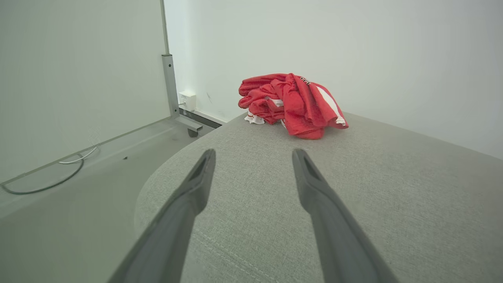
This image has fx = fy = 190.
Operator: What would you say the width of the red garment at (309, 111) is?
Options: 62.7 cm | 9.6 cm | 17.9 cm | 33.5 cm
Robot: 9.6 cm
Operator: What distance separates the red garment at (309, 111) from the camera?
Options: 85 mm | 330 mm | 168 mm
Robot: 330 mm
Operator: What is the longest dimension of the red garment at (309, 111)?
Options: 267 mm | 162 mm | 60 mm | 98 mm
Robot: 267 mm
